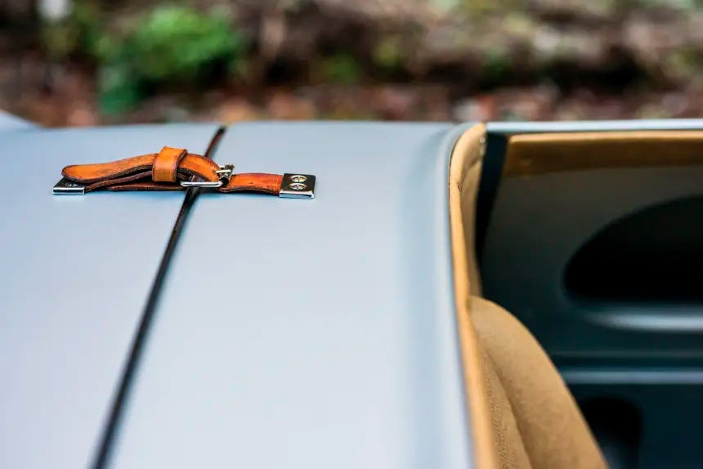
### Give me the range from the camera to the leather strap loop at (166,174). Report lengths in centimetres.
75.9cm

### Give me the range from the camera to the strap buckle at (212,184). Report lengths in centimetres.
76.5cm

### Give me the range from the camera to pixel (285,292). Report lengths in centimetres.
68.5cm

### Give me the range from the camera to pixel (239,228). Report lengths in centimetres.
73.3cm

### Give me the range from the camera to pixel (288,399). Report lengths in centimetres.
63.0cm

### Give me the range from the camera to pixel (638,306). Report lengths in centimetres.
104.5cm

